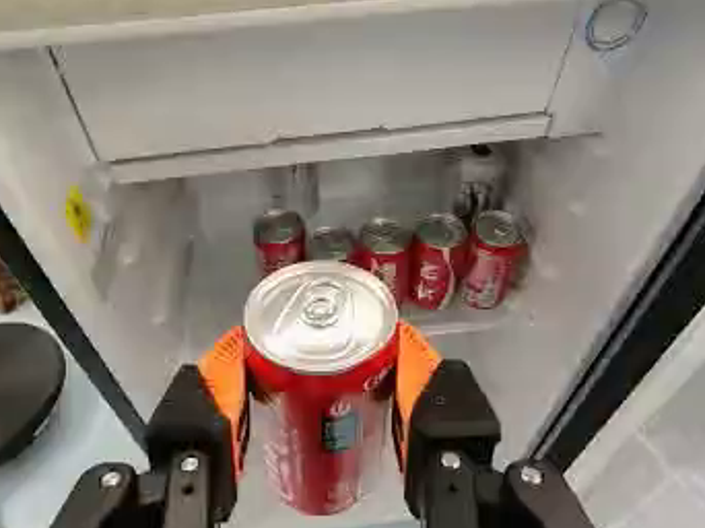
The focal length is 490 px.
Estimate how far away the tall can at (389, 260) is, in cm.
50.0
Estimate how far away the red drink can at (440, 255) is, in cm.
55.3
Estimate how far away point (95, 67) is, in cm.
29.2
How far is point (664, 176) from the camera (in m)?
0.33
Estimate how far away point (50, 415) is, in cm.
91.5
